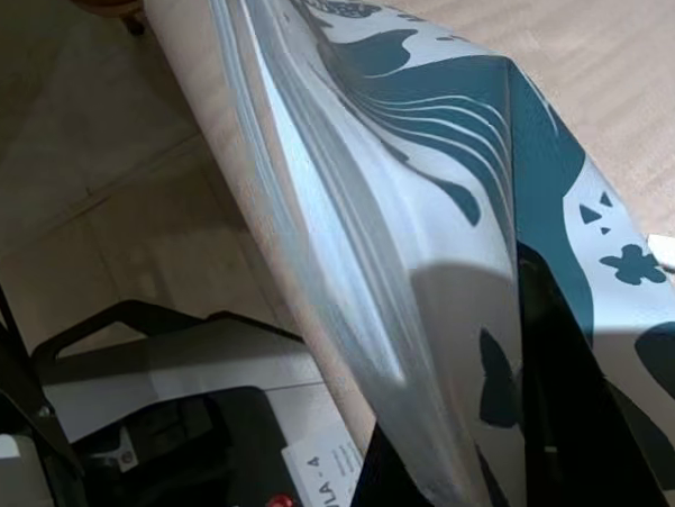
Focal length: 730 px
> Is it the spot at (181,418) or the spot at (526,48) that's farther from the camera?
the spot at (181,418)
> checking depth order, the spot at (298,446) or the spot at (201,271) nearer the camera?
the spot at (298,446)
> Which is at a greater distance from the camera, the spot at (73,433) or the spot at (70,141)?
the spot at (70,141)
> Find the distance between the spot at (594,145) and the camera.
9.9 in
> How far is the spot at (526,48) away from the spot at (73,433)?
29.4 in
